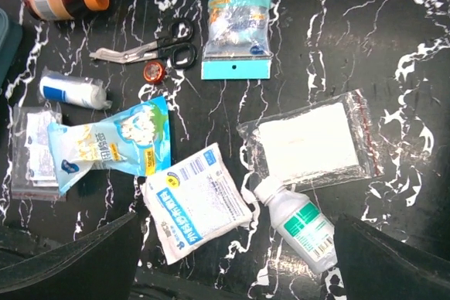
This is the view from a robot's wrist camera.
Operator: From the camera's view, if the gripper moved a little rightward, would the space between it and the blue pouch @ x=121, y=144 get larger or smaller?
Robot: Larger
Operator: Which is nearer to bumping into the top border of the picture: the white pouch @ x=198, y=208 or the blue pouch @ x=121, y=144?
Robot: The blue pouch
